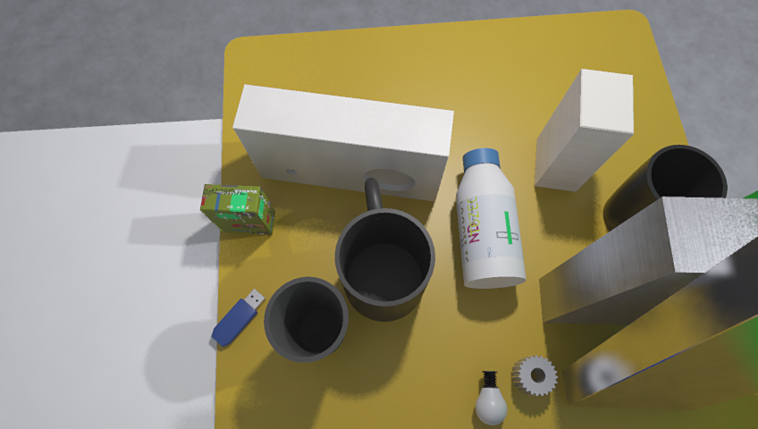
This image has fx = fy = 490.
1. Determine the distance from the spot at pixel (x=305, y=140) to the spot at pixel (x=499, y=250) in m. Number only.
0.163
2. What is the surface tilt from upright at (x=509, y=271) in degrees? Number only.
73
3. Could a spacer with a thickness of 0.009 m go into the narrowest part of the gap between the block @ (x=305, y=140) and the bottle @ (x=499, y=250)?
yes
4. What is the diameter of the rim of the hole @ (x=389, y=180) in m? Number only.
0.042
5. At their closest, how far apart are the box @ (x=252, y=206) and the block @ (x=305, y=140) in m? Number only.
0.029
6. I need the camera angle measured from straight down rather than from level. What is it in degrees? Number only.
19
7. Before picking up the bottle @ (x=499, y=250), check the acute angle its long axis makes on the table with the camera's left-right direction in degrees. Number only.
88
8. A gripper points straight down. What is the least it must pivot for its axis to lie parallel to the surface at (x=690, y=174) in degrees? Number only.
1
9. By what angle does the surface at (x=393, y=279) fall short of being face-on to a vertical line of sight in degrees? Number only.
0
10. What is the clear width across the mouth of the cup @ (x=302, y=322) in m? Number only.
0.047
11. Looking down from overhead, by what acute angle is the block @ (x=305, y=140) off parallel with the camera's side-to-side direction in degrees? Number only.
8
